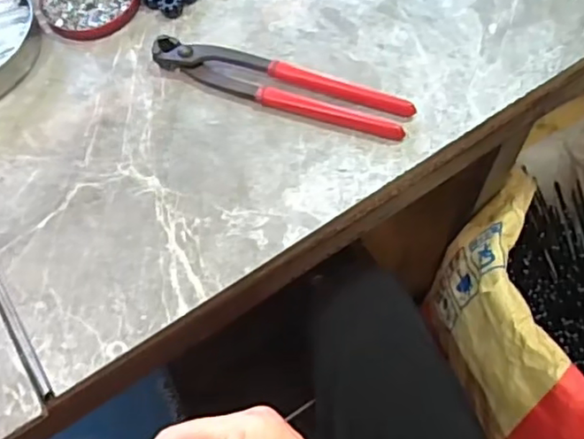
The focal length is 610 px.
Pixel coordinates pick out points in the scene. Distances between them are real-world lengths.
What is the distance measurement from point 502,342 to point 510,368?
0.086 ft

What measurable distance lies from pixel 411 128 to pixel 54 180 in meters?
0.26

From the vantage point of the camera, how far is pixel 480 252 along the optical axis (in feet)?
1.97

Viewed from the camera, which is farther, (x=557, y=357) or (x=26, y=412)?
(x=557, y=357)

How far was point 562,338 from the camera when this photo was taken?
0.64 m

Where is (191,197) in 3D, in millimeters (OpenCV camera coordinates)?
(-70, -15, 427)

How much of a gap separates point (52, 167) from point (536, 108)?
0.37 m

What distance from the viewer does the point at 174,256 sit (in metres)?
0.41

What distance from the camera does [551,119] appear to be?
2.227 feet

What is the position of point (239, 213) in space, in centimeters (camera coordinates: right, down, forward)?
(-3.6, -0.4, 41.9)

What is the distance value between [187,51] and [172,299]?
0.19 m

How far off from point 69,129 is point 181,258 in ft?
0.47

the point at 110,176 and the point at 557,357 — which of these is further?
the point at 557,357

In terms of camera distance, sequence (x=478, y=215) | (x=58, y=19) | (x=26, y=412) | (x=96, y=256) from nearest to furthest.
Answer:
1. (x=26, y=412)
2. (x=96, y=256)
3. (x=58, y=19)
4. (x=478, y=215)

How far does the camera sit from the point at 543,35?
0.47 metres

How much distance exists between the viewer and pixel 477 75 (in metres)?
0.45

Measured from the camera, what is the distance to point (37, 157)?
0.45m

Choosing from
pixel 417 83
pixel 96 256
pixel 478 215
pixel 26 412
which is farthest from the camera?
pixel 478 215

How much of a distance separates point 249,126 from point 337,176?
7.7 cm

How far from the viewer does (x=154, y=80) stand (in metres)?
0.48

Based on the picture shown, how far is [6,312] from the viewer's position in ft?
1.31

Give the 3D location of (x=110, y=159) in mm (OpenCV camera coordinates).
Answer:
(-132, -43, 446)
